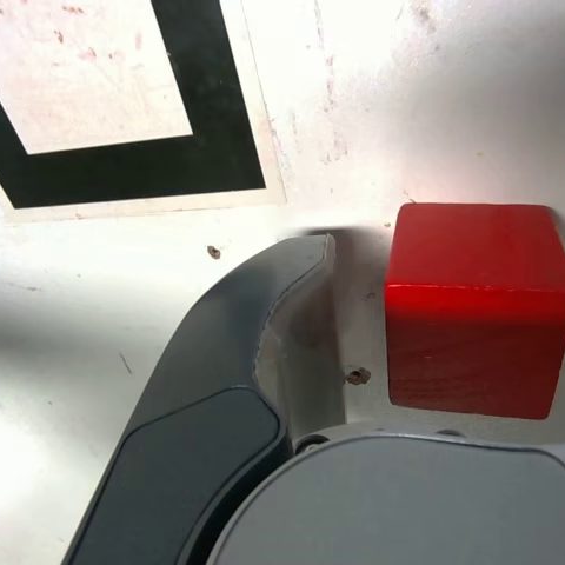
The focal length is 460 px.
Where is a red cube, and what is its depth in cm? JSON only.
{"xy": [480, 306], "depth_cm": 10.0}
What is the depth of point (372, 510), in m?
0.053
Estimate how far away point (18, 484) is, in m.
0.300
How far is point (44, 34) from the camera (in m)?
0.125
